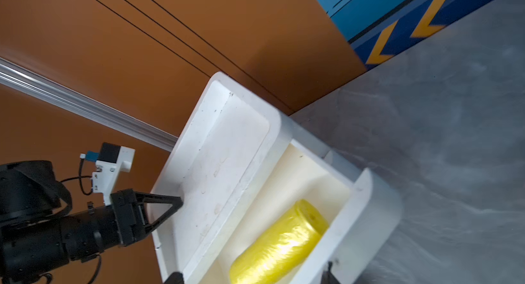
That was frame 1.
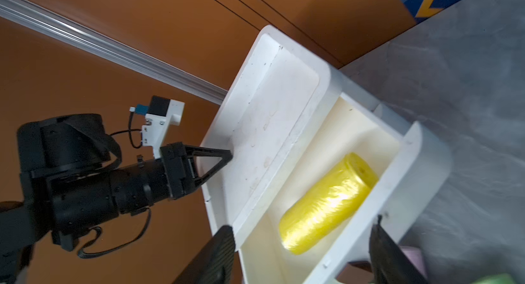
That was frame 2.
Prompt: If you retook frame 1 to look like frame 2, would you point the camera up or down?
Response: down

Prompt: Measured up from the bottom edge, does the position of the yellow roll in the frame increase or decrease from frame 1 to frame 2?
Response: increase

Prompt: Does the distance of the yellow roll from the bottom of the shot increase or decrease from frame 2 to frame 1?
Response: decrease

